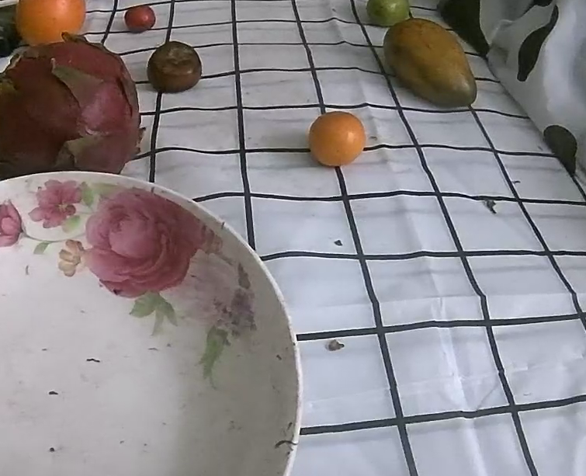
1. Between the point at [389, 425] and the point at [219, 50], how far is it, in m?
0.274 meters.
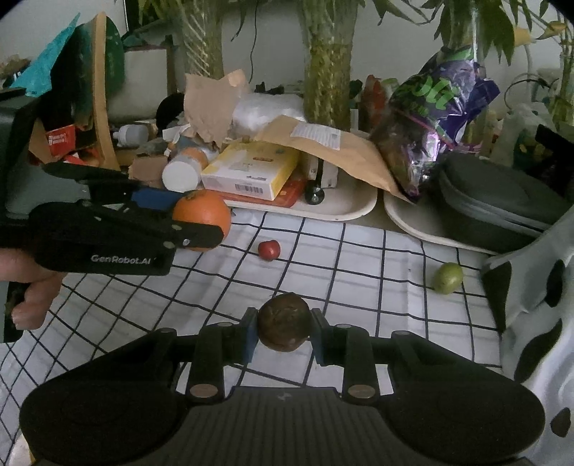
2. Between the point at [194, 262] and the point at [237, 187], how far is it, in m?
0.119 meters.
